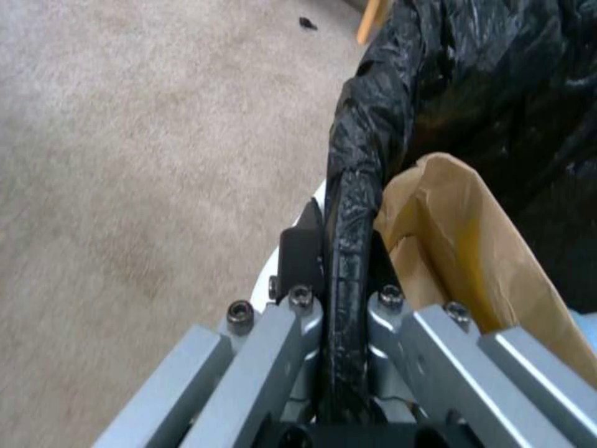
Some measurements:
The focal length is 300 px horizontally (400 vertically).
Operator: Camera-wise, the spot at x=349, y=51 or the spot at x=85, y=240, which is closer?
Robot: spot at x=85, y=240
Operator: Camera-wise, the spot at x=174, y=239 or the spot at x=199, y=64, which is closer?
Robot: spot at x=174, y=239
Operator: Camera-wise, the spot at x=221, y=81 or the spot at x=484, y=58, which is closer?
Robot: spot at x=484, y=58
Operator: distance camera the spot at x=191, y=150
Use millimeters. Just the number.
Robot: 589
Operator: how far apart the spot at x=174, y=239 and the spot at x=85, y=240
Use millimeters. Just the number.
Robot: 125
